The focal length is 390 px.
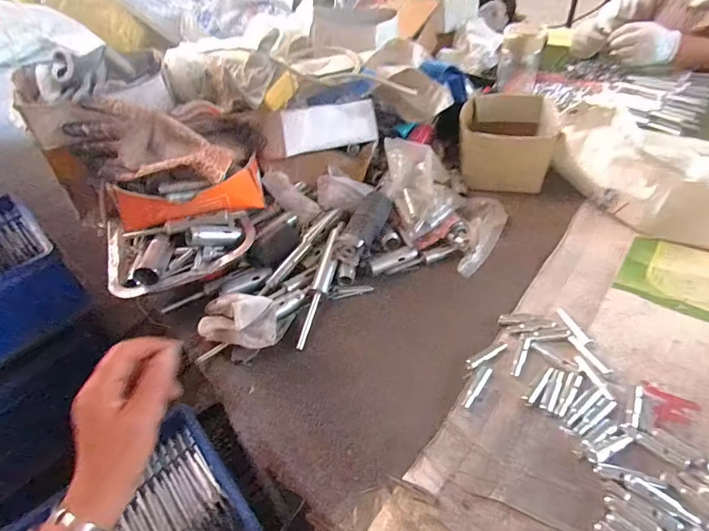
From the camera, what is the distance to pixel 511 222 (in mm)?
584

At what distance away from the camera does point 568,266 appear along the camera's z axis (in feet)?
1.679

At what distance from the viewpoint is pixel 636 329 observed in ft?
1.441

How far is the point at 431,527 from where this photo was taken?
31.4 centimetres

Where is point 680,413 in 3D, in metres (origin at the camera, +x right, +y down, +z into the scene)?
(0.308, 0.140, 0.371)

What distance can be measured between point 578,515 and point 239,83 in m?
0.604

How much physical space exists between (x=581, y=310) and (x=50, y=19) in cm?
154.2

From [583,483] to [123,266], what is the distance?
0.549m

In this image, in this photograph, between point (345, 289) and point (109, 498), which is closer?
point (109, 498)

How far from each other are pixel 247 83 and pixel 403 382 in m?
0.436

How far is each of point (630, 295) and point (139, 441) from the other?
54.9 centimetres

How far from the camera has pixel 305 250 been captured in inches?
21.00

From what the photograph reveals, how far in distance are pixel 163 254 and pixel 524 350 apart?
0.449 meters

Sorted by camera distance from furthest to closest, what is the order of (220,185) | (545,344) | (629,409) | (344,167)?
1. (344,167)
2. (220,185)
3. (545,344)
4. (629,409)

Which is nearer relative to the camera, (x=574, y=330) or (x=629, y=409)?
(x=629, y=409)

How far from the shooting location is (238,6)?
2065 mm

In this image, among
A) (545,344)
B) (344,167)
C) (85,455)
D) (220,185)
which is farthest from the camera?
(344,167)

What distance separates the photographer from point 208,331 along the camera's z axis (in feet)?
1.427

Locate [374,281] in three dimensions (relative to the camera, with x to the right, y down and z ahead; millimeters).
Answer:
(27, 21, 522)

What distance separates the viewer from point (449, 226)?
1.788 ft

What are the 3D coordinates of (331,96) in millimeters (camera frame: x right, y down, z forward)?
(-35, -251, 584)

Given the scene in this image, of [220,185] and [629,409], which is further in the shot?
[220,185]

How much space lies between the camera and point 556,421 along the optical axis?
369mm
